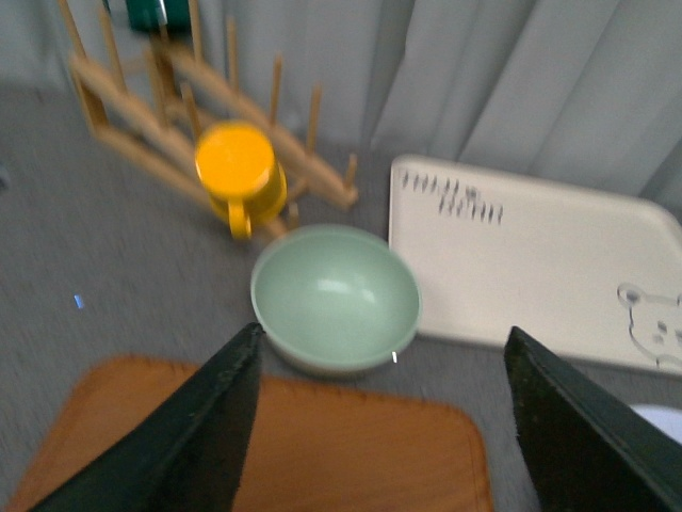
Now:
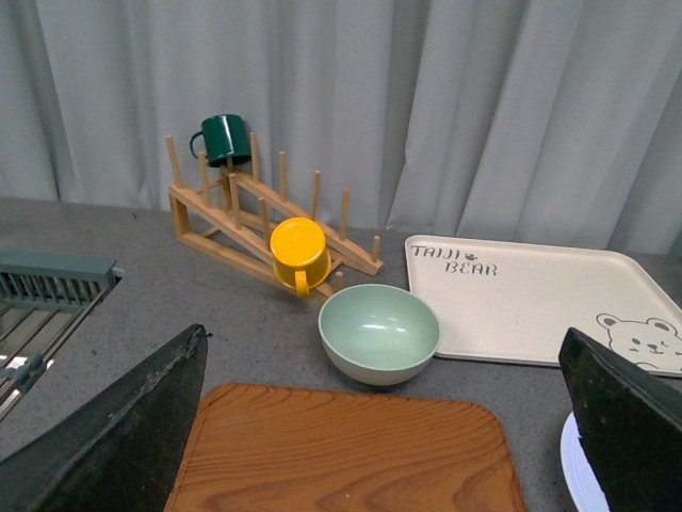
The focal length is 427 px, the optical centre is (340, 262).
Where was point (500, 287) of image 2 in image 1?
[504, 239]
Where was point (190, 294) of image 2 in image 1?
[95, 216]
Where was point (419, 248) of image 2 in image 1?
[409, 173]
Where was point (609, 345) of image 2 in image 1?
[628, 329]
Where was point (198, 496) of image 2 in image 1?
out of view
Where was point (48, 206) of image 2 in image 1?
out of view
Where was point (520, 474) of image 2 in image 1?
out of view
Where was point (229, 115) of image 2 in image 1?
out of view
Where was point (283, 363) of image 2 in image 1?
[206, 327]
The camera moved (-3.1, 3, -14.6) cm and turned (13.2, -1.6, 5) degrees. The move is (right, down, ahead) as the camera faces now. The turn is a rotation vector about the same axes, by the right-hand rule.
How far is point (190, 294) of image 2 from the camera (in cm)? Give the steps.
Match in image 1: (95, 216)
Lens distortion: small
With the camera's turn undone = (95, 216) rotated by (-13.2, 1.6, -5) degrees = (110, 336)
Parallax in x = 110 - 190 = -80 px
Pixels from centre = 110 - 340 = -230 px
Depth = (focal length * move right - pixels from centre * move ahead) / parallax = (427 * (-3.1) - (-230) * (-14.6)) / (-80) = (-1323.7 - 3358) / (-80) = -4681.7 / (-80) = 58.5 cm
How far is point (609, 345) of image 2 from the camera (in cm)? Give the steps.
Match in image 1: (628, 329)
Lens distortion: small
With the camera's turn undone = (628, 329) rotated by (-13.2, 1.6, -5) degrees = (673, 409)
Parallax in x = 673 - 609 = 64 px
Pixels from centre = 673 - 340 = 333 px
Depth = (focal length * move right - pixels from centre * move ahead) / parallax = (427 * (-3.1) - 333 * (-14.6)) / 64 = (-1323.7 - (-4861.8)) / 64 = 3538.1 / 64 = 55.3 cm
